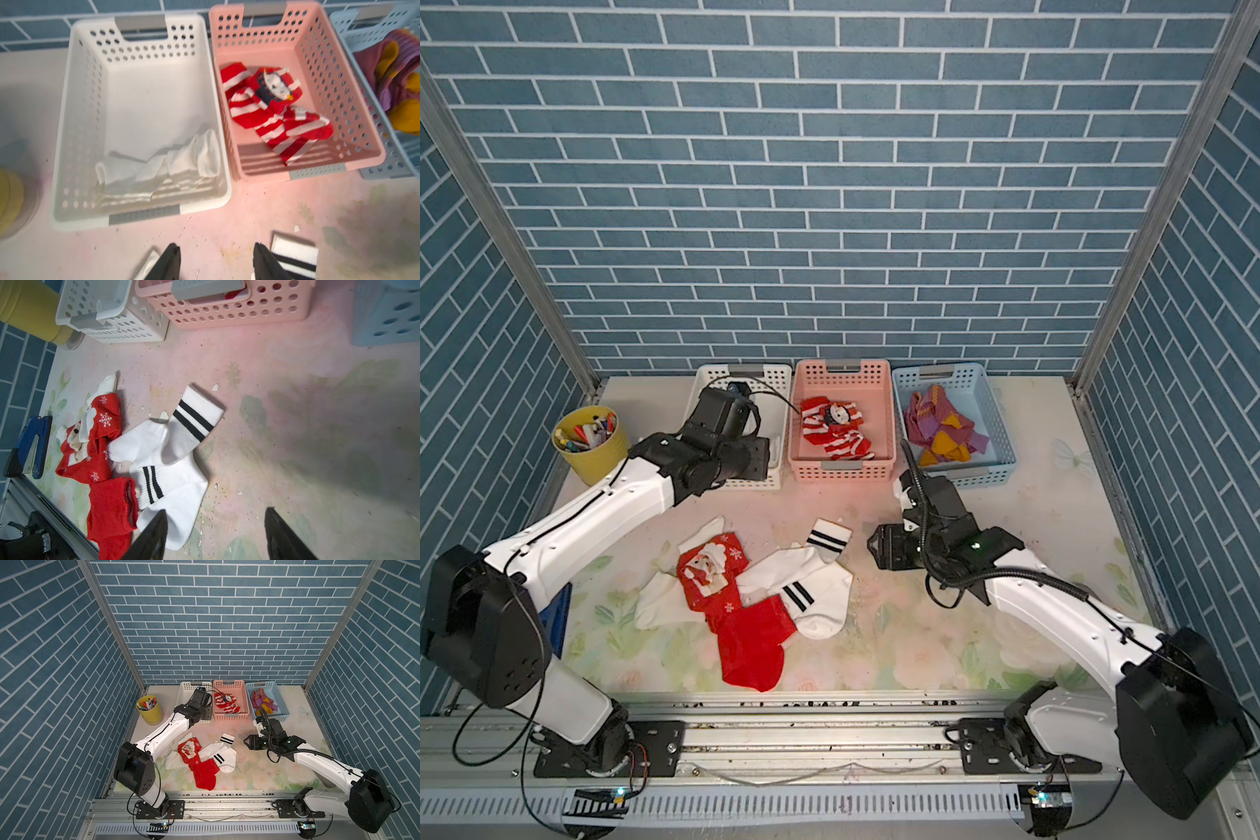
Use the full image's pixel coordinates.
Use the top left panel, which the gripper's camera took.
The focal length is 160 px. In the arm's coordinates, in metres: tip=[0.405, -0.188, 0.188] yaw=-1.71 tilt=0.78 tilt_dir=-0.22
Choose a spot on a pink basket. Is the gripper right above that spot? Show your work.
Pink basket: at (340, 86)
Going straight down, the gripper lands at: (208, 221)
Error right in the image ≈ 0.219 m
Error up in the image ≈ 0.201 m
Image right, in the arm's axes = (cos(yaw), sin(yaw)) = (cos(-1.71), sin(-1.71)) = (-0.139, -0.990)
Image up, in the arm's axes = (-sin(yaw), cos(yaw)) = (0.990, -0.139)
Move = error right × image right + error up × image up = 0.219 × (-0.139, -0.990) + 0.201 × (0.990, -0.139) = (0.169, -0.245) m
Target = tip + move = (0.405, -0.188) + (0.169, -0.245) = (0.574, -0.433) m
Distance to move = √(0.169² + (-0.245)²) = 0.298 m
Lined up (within 0.02 m)? 0.298 ≥ 0.02, so no
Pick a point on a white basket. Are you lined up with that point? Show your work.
White basket: at (67, 124)
Going straight down, the gripper lands at: (208, 221)
Error right in the image ≈ -0.194 m
Error up in the image ≈ 0.122 m
Image right, in the arm's axes = (cos(yaw), sin(yaw)) = (cos(-1.71), sin(-1.71)) = (-0.139, -0.990)
Image up, in the arm's axes = (-sin(yaw), cos(yaw)) = (0.990, -0.139)
Move = error right × image right + error up × image up = -0.194 × (-0.139, -0.990) + 0.122 × (0.990, -0.139) = (0.148, 0.175) m
Target = tip + move = (0.405, -0.188) + (0.148, 0.175) = (0.553, -0.013) m
Distance to move = √(0.148² + 0.175²) = 0.229 m
Lined up (within 0.02 m)? 0.229 ≥ 0.02, so no
